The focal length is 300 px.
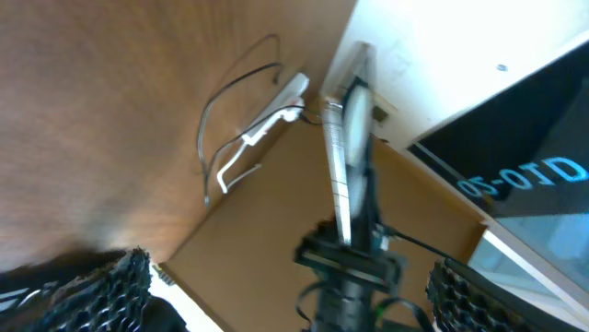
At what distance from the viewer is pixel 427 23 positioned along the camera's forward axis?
0.62m

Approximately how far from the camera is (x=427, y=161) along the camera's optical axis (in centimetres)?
101.7

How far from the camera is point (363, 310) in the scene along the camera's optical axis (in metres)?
0.28

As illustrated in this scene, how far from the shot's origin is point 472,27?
0.56 m

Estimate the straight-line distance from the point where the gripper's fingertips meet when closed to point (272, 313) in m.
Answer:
0.90

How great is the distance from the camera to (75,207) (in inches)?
12.40

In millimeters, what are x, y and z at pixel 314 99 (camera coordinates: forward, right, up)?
(1085, 71, 245)

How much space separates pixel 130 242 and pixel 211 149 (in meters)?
0.21

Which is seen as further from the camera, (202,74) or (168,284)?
(168,284)

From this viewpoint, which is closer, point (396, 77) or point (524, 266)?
point (396, 77)

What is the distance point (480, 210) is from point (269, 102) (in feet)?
2.77

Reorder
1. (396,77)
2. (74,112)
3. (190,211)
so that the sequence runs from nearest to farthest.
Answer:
(74,112) < (190,211) < (396,77)

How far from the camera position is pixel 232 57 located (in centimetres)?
37.6

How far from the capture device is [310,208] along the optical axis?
977 mm

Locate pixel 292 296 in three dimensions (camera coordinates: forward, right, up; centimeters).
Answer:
(91.1, -0.8, -39.6)

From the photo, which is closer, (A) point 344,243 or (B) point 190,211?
(A) point 344,243

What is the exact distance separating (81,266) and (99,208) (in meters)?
0.13

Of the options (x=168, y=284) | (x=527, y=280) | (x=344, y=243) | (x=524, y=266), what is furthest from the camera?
(x=527, y=280)

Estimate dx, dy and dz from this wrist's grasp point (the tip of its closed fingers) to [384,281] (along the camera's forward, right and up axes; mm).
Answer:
(167, 80, -67)

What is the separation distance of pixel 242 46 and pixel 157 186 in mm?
247

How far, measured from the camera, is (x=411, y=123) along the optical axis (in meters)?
0.92

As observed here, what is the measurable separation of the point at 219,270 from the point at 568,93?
942 mm

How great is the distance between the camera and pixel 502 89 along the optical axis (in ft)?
2.05

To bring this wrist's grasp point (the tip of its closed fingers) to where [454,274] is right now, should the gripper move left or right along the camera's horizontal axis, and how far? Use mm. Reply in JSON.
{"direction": "right", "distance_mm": 47}

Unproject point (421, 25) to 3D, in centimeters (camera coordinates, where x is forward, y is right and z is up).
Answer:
(63.4, 27.2, 30.2)

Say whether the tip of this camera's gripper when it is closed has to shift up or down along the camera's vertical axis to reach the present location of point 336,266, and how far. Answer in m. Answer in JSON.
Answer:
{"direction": "down", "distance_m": 0.059}

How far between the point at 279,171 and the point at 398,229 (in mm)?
442
